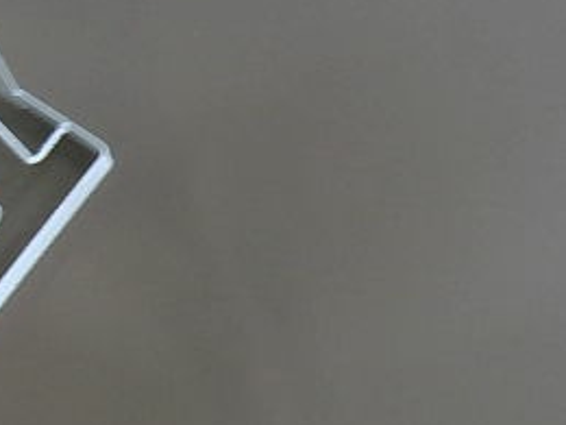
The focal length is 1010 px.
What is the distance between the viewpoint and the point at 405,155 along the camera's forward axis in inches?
19.76

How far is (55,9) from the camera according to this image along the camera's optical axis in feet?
1.767

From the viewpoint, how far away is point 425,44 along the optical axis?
0.527m

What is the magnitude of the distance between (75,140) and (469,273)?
202mm

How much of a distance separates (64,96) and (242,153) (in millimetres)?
94

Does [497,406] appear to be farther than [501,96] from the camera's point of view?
No

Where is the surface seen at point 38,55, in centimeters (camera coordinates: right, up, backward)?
(-12.3, 7.8, -52.8)

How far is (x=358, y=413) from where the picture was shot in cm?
45.1

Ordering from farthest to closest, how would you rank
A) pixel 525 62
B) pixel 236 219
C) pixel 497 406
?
pixel 525 62, pixel 236 219, pixel 497 406

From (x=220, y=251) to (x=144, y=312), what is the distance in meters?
0.046

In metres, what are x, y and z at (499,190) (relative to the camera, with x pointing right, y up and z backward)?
(0.105, 0.010, -0.494)

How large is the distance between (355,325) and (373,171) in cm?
8.0

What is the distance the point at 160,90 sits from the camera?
0.518 m

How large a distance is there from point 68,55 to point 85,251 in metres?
0.108

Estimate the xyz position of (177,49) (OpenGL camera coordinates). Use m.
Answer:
(-0.053, 0.082, -0.528)

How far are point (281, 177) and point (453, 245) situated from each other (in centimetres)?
8.9

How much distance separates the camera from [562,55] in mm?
524

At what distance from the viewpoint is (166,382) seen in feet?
1.499

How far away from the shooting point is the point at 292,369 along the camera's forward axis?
0.459m

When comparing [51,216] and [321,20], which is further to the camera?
[321,20]

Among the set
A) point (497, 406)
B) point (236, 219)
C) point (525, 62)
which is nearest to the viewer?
point (497, 406)

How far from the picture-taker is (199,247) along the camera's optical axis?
0.482 meters

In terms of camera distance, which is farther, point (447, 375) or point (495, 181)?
point (495, 181)
